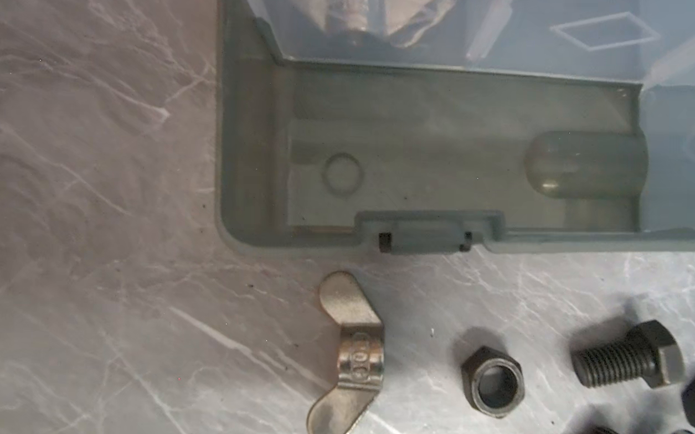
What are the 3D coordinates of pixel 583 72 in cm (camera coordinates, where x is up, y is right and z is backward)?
(5.2, 9.1, -13.5)

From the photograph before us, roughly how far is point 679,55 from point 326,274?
0.143 meters

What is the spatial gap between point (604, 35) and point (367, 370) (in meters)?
0.128

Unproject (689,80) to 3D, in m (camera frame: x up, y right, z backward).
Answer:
(0.044, 0.117, -0.114)

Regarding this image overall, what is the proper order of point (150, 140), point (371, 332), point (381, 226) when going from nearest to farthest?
point (381, 226) → point (371, 332) → point (150, 140)

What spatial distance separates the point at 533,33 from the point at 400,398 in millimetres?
129

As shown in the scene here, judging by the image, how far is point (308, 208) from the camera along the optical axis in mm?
143

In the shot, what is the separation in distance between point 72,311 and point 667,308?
0.230 metres

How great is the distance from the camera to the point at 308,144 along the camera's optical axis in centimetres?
14.6

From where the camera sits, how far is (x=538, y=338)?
136 millimetres

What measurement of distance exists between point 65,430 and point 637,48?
23.4cm

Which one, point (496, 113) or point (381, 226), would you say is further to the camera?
point (496, 113)

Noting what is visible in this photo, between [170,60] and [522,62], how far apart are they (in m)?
0.129

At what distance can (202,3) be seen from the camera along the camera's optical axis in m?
0.154

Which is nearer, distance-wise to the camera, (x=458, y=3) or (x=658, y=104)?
(x=458, y=3)

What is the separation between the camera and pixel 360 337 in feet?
0.419

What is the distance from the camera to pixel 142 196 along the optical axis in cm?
15.0

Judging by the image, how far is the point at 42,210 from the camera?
0.151 m

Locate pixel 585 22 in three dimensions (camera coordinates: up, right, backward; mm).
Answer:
(55, 72, -107)

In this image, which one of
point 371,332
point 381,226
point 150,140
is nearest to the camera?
point 381,226

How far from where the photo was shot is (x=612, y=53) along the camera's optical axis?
4.74 inches

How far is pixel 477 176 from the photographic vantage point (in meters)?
0.142

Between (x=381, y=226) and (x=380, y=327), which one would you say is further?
(x=380, y=327)
